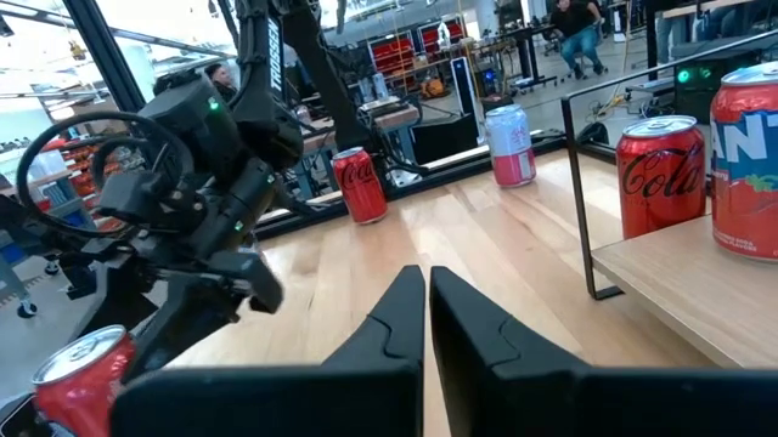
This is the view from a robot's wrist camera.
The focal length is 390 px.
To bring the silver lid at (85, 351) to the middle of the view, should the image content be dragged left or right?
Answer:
Right
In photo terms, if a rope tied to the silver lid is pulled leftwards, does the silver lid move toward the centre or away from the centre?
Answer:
Away from the centre
